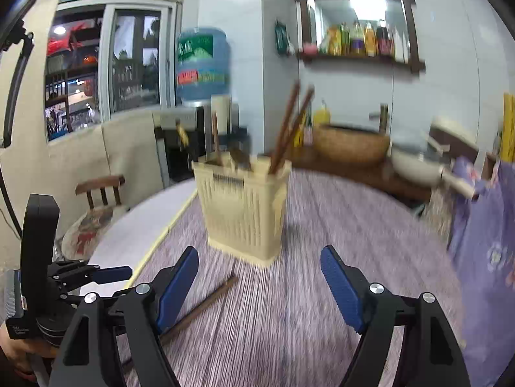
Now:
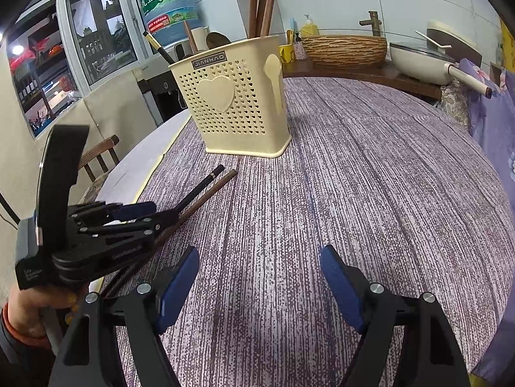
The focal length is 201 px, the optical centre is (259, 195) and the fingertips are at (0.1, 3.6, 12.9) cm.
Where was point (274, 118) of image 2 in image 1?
[270, 239]
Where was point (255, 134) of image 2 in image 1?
[252, 245]
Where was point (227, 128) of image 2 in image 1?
[230, 231]
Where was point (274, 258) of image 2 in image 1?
[250, 351]
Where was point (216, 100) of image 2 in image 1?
[226, 210]
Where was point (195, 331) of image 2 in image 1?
[187, 385]
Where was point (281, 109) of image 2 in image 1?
[278, 229]
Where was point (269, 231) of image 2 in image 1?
[250, 329]
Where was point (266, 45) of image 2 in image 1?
[279, 184]
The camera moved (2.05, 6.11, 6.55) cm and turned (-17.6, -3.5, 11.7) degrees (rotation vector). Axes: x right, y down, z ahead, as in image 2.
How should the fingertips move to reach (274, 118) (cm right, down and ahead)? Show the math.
Same point in image 1: (270, 239)
Lens distortion: too large to triangulate
Depth by eye ≈ 23.0 cm
Right of the camera ≈ 1.8 cm
Down from the camera ≈ -9.3 cm
Offset = (right, down, depth) - fingertips = (1.8, -9.3, 23.0) - (0.1, 3.6, 12.9) = (1.7, -12.9, 10.1) cm
Is that point where the fingertips would close? no
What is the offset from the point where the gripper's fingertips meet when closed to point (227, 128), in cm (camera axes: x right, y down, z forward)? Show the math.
Same point in image 1: (230, 231)
Lens distortion: too large to triangulate
Depth by eye ≈ 26.0 cm
Right of the camera ≈ -4.4 cm
Down from the camera ≈ -9.2 cm
Offset = (right, down, depth) - fingertips = (-4.4, -9.2, 26.0) - (0.1, 3.6, 12.9) = (-4.5, -12.8, 13.1) cm
Is that point where the fingertips would close? no
